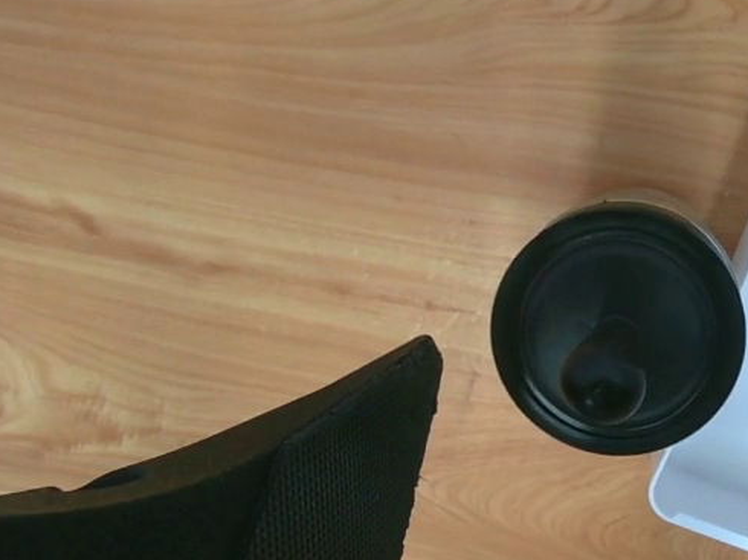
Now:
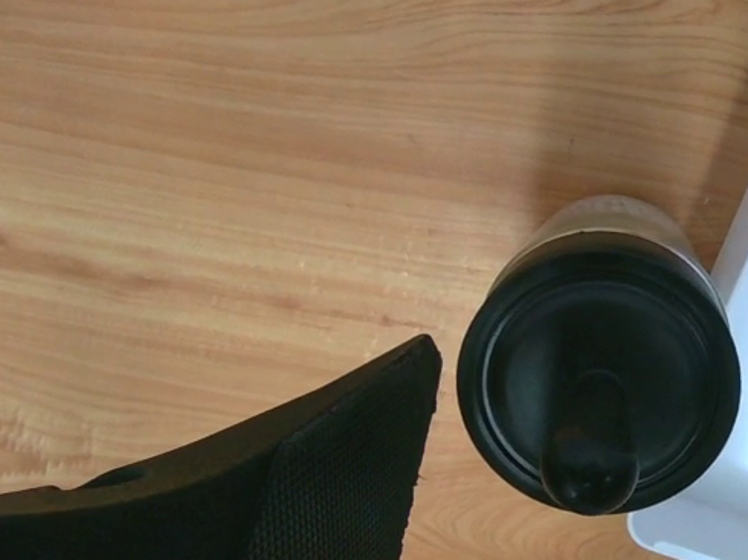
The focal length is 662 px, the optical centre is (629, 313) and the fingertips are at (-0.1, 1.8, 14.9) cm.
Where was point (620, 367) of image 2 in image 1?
[635, 316]
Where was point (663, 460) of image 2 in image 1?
[670, 408]
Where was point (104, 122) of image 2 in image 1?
[188, 124]
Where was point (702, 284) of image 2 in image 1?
[710, 244]
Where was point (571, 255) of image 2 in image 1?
[592, 213]
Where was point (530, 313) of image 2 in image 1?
[557, 265]
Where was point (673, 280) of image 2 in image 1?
[684, 236]
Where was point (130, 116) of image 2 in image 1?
[211, 119]
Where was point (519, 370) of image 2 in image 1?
[546, 315]
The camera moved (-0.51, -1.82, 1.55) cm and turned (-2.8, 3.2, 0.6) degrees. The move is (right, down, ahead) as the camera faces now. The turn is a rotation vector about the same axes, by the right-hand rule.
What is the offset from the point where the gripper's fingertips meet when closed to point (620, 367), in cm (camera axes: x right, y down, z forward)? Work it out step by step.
Match in image 1: (635, 316)
Lens distortion: small
Without the rotation = (635, 316) rotated by (2.8, -3.2, -0.6) degrees = (598, 284)
Shift in y = 284 − 367 = -83 px
Pixels from centre = 284 − 313 = -29 px
Depth = (focal length × move down − pixels from centre × move ahead) ÷ shift = (662 × (-1.82) − (-29) × 1.55) ÷ (-83) = (-1204.84 − (-44.95)) ÷ (-83) = -1159.89 ÷ (-83) = 14.0 cm
Right of the camera = (x − centre x) × depth ÷ focal length = (620 − 629) × 14.0 ÷ 662 = -0.2 cm
Down from the camera = (y − centre y) × depth ÷ focal length = (367 − 313) × 14.0 ÷ 662 = 1.1 cm
Offset = (right, down, depth) − fingertips = (-0.2, 1.1, 14.0) − (-0.1, 1.8, 14.9) = (-0.1, -0.7, -0.9) cm
Between the fingers? maybe
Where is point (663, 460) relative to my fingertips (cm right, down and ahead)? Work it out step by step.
Match in image 1: (670, 408)
Lens distortion: small
Without the rotation = (670, 408) rotated by (2.8, -3.2, -0.6) degrees = (634, 375)
Shift in y = 375 − 460 = -85 px
Pixels from centre = 375 − 313 = 62 px
Depth = (focal length × move down − pixels from centre × move ahead) ÷ shift = (662 × (-1.82) − 62 × 1.55) ÷ (-85) = (-1204.84 − 96.1) ÷ (-85) = -1300.94 ÷ (-85) = 15.3 cm
Right of the camera = (x − centre x) × depth ÷ focal length = (663 − 629) × 15.3 ÷ 662 = 0.8 cm
Down from the camera = (y − centre y) × depth ÷ focal length = (460 − 313) × 15.3 ÷ 662 = 3.4 cm
Offset = (right, down, depth) − fingertips = (0.8, 3.4, 15.3) − (-0.1, 1.8, 14.9) = (0.9, 1.6, 0.4) cm
Between the fingers? maybe
